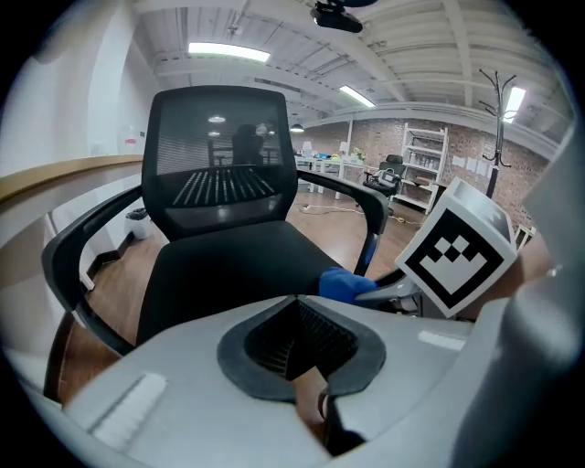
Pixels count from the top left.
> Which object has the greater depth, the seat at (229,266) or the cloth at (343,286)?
the seat
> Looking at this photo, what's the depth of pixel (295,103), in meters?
3.861 meters
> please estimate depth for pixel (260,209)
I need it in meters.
0.496 meters
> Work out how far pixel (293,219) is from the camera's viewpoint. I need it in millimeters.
1702 millimeters
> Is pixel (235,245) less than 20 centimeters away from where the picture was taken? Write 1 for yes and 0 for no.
0
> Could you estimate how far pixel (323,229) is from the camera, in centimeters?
151.5 centimeters
